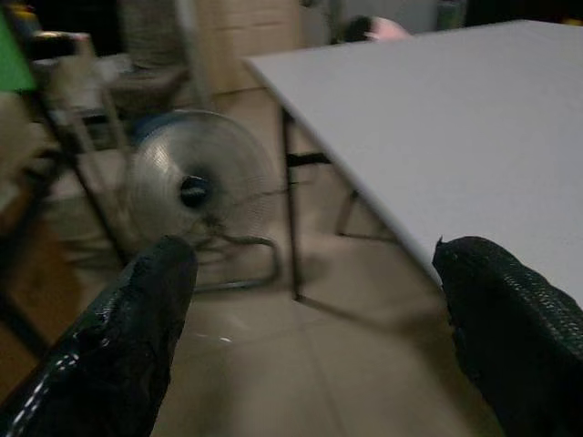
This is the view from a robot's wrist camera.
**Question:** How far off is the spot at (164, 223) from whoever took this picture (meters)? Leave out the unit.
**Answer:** 1.041

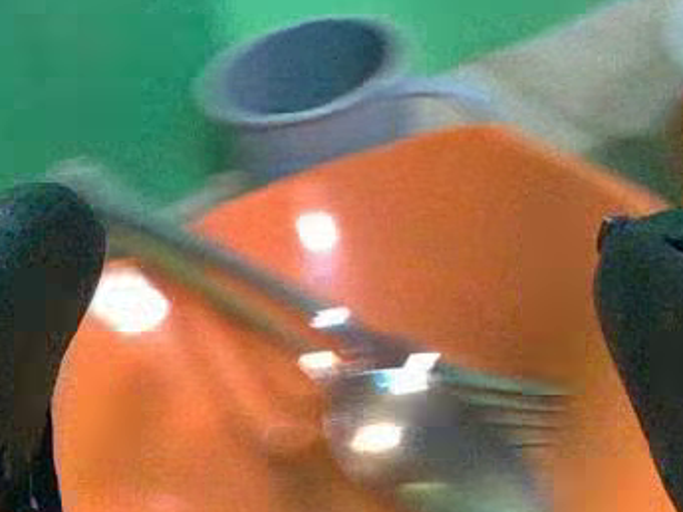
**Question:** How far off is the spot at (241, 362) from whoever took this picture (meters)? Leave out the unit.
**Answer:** 0.272

